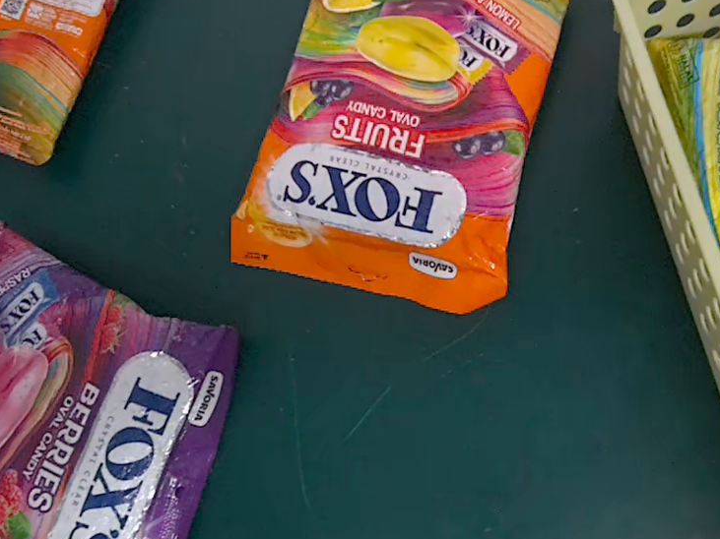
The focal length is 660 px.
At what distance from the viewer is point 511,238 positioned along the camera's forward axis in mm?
308

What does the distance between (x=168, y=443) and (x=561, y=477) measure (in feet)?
0.566

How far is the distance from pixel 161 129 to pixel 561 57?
21.2 cm

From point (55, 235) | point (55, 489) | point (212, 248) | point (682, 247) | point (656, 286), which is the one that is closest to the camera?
point (682, 247)

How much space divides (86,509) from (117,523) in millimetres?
14

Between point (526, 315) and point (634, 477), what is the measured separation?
81mm

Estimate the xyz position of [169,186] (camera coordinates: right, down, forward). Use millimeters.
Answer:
(-93, -40, 365)

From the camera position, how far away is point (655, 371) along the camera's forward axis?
0.275 meters

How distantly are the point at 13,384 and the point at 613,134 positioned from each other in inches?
11.60

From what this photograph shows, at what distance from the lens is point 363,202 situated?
0.308 metres

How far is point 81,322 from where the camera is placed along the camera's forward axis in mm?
327

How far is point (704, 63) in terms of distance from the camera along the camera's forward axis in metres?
0.259

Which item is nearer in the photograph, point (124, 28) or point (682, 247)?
point (682, 247)

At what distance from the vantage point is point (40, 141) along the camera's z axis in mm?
372

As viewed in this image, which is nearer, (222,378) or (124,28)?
(222,378)

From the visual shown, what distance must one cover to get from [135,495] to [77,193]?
0.156m

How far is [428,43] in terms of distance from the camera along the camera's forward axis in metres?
0.320

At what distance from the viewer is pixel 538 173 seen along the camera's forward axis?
1.024 feet

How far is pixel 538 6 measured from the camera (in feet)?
1.029

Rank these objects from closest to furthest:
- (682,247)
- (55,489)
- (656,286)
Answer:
1. (682,247)
2. (656,286)
3. (55,489)

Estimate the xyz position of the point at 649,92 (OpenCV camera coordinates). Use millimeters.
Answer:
(107, -61, 229)

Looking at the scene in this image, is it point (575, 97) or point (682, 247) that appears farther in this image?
point (575, 97)

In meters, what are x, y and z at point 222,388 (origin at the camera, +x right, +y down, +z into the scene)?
(-0.059, 0.051, 0.319)
